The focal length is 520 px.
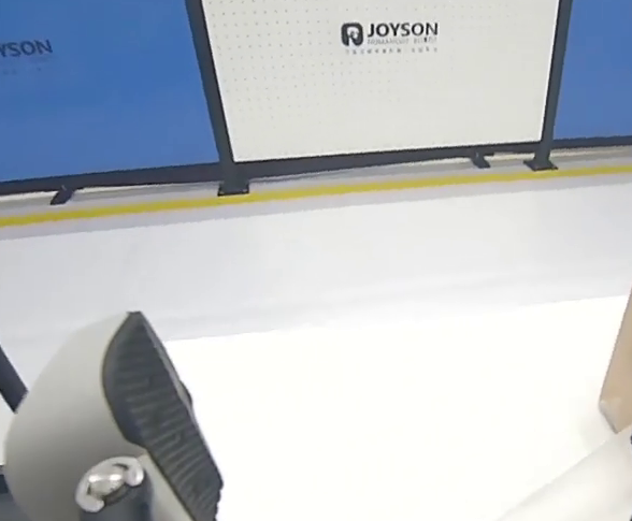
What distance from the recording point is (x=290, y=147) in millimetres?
2449

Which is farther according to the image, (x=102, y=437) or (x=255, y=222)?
(x=255, y=222)

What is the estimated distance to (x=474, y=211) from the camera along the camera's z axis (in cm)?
215.8

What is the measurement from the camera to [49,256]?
83.39 inches

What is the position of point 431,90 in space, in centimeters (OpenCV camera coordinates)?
(51.7, -75.8, 234.4)

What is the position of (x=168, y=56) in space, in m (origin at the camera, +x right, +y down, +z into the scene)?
(-0.571, -0.796, 2.240)

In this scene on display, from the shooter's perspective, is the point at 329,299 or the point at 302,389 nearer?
the point at 302,389

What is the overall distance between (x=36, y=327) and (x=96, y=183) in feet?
3.125

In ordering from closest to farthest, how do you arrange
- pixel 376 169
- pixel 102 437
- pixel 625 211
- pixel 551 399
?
pixel 102 437 → pixel 551 399 → pixel 625 211 → pixel 376 169

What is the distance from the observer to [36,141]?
2.373 meters

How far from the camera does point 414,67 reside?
229.3 centimetres

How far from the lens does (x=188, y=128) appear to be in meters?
2.389

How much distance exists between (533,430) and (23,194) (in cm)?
276.7

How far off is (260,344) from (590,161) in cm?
254.7

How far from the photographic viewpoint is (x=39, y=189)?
249.4 cm

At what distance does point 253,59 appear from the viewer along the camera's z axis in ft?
7.428

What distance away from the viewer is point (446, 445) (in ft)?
1.260

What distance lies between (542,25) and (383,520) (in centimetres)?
242.1

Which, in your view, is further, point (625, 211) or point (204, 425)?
point (625, 211)

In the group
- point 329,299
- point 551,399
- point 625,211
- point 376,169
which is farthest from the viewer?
point 376,169

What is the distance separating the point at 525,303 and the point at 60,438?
5.466ft

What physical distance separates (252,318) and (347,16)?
4.332 feet

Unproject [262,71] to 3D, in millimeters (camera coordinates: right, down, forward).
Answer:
(-210, -774, 2284)
